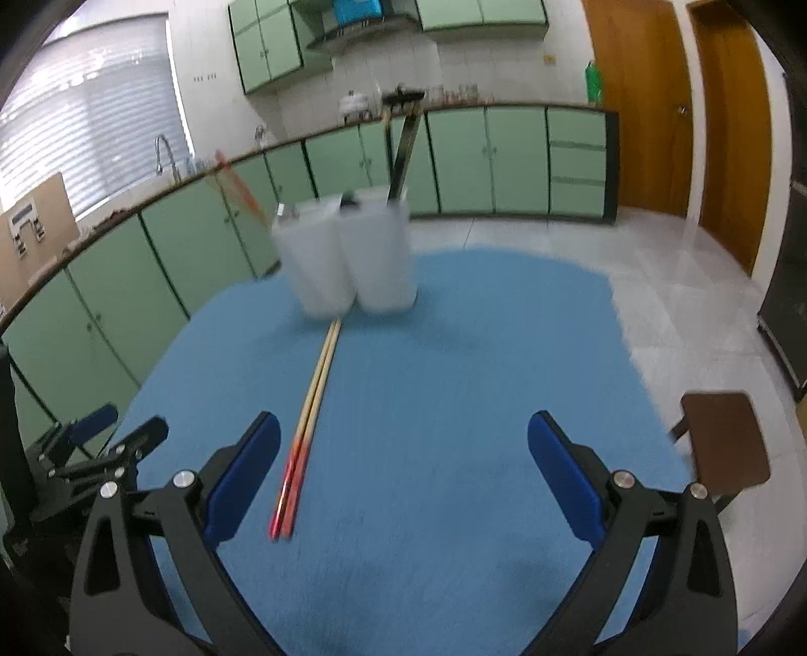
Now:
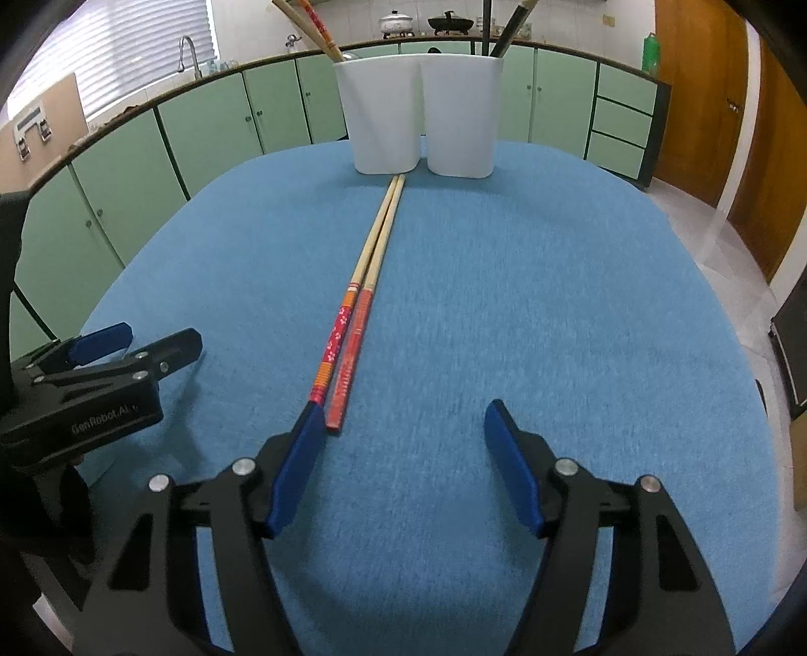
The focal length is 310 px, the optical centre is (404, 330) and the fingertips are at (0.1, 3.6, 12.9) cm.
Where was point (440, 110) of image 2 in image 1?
[358, 264]
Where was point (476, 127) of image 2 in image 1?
[390, 269]
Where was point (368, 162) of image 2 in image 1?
[312, 308]
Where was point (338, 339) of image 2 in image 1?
[288, 477]
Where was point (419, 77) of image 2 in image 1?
[336, 236]
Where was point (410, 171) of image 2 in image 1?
[346, 312]
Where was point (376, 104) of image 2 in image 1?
[306, 262]
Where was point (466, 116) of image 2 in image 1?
[380, 262]
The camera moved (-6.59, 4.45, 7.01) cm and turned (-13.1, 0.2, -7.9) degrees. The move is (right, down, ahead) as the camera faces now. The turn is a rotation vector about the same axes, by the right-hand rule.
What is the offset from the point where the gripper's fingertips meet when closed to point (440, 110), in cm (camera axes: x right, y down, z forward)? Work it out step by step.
Same point in image 1: (358, 264)
Lens distortion: too large to triangulate
Estimated depth ~ 21.8 cm
Right of the camera ~ 3.1 cm
Down from the camera ~ -19.2 cm
From the fingertips = (right, down, depth) - fingertips = (3.1, -19.2, 21.8) - (0.1, 3.6, 12.9) = (3.0, -22.8, 8.9) cm
Is that point where the fingertips would close? no
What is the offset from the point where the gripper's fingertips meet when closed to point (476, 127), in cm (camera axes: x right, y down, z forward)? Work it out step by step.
Same point in image 1: (390, 269)
Lens distortion: too large to triangulate
Estimated depth ~ 22.4 cm
Right of the camera ~ 6.3 cm
Down from the camera ~ -17.8 cm
From the fingertips = (right, down, depth) - fingertips = (6.3, -17.8, 22.4) - (0.1, 3.6, 12.9) = (6.2, -21.4, 9.5) cm
Is that point where the fingertips would close? no
